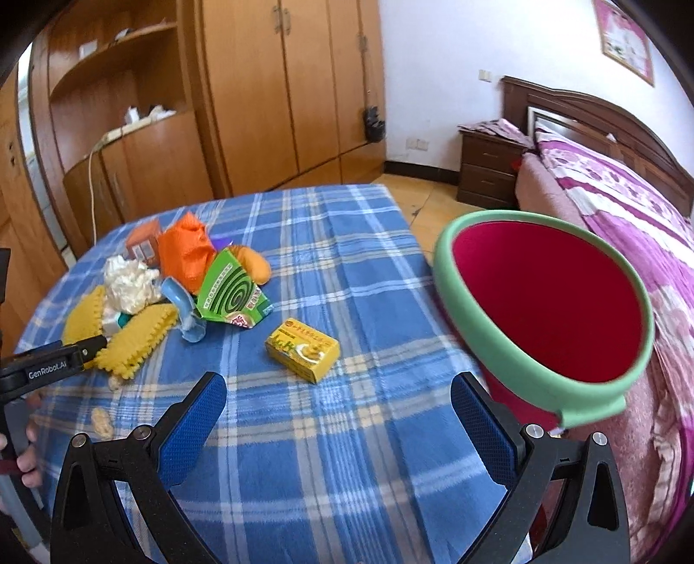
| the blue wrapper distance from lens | 20.4 centimeters |
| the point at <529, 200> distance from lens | 99.7 centimeters |
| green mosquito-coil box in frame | Y |
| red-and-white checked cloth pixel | not visible |
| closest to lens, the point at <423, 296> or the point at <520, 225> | the point at <423, 296> |
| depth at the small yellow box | 16.0 centimeters |
